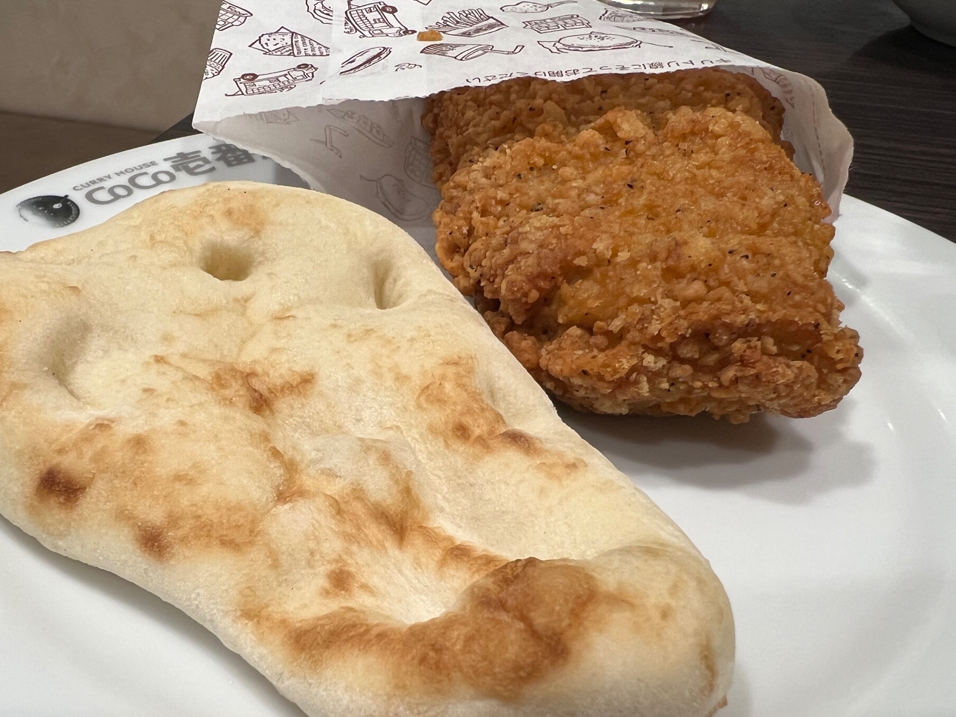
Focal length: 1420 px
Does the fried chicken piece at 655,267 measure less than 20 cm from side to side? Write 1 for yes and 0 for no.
1
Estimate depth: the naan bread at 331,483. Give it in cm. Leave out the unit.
24.4
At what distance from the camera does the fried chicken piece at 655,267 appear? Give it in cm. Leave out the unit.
28.1
